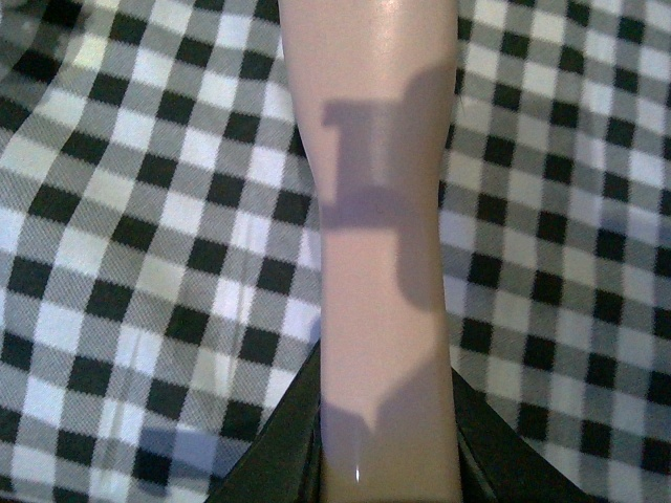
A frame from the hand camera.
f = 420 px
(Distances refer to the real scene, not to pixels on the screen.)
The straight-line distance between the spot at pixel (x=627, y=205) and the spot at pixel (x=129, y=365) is 17.0 cm.
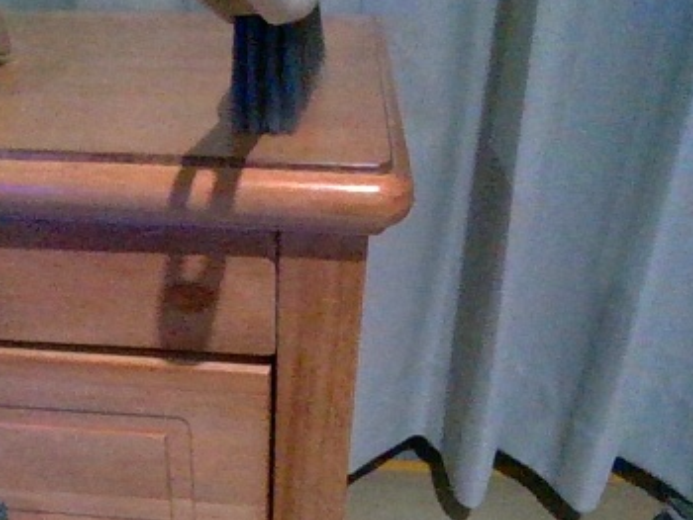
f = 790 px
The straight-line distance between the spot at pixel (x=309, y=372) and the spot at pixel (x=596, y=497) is 63.2 cm.
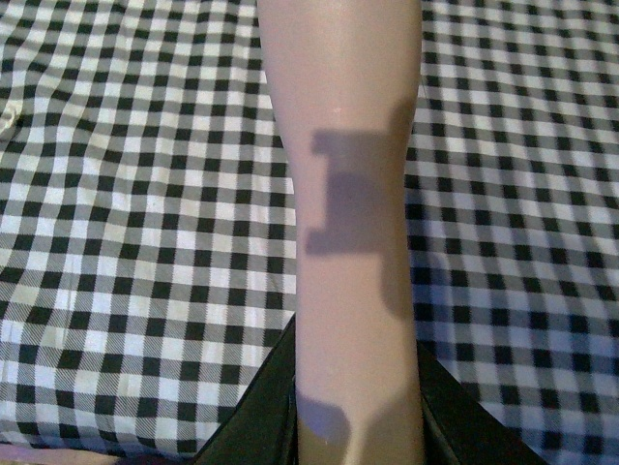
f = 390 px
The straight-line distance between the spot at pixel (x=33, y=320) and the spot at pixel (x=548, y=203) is 31.6 cm.
